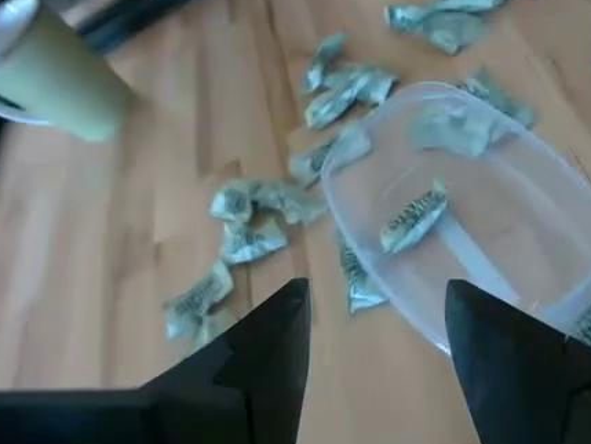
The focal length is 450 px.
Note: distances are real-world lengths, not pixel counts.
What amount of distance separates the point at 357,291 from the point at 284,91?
0.643 ft

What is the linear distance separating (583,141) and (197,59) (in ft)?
1.195

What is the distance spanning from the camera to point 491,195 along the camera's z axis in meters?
0.238

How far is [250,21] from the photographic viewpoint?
0.443 metres

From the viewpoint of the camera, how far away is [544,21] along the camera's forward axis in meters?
0.269

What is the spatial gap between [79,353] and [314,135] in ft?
0.791

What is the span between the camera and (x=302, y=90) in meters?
0.358

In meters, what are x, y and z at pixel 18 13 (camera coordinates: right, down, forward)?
(-0.242, -0.184, 0.414)

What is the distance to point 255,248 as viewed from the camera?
296 millimetres

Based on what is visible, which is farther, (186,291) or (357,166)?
(186,291)

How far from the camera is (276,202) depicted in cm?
30.5

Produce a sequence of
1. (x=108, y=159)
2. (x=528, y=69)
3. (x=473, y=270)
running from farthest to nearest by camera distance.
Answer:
1. (x=108, y=159)
2. (x=528, y=69)
3. (x=473, y=270)

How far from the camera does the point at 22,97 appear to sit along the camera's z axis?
42.4 centimetres

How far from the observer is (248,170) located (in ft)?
1.143

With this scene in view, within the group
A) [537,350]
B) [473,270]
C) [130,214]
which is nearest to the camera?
[537,350]

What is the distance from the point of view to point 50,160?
0.516 m

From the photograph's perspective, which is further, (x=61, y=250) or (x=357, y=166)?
(x=61, y=250)

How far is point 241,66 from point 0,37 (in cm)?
20.4

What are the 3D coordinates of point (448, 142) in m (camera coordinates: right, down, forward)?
(0.093, -0.048, 0.262)

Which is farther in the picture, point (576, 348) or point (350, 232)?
point (350, 232)

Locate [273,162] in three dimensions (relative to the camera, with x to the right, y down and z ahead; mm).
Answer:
(-16, -45, 338)

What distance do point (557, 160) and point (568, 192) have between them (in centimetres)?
2.0

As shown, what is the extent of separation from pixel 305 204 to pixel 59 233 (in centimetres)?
27.0
